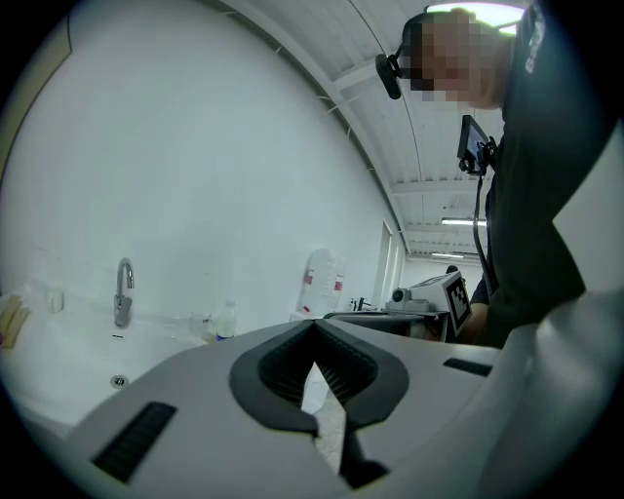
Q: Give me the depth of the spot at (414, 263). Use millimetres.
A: 4334 millimetres.
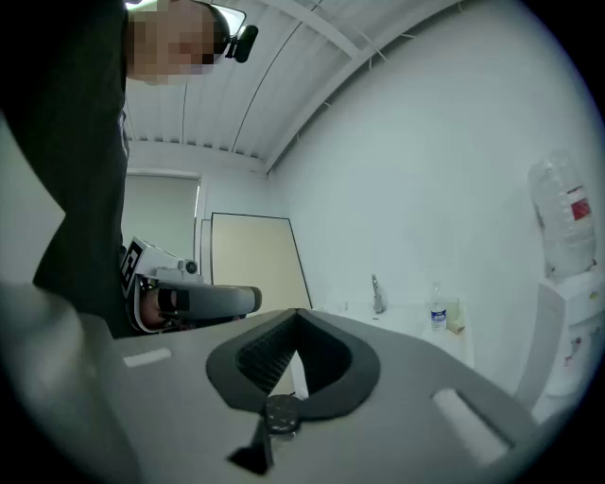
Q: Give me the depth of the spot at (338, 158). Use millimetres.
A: 1167 millimetres.
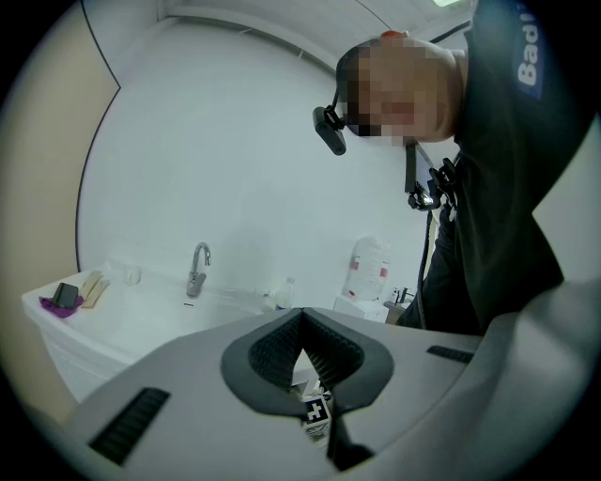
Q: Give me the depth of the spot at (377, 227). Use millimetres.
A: 1216 millimetres.
